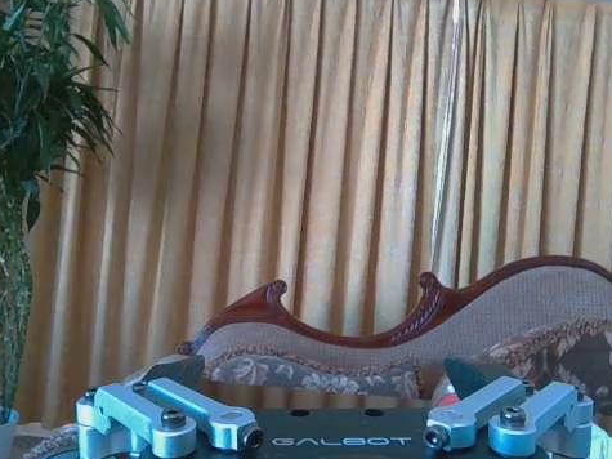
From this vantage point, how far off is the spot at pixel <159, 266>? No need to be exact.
243 centimetres
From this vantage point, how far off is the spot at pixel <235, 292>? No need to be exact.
240 centimetres
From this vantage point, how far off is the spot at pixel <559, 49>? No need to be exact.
254 centimetres
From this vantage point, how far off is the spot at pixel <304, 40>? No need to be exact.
248 centimetres
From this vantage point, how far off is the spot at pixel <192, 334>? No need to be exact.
240 centimetres
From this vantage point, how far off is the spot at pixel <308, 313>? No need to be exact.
238 centimetres
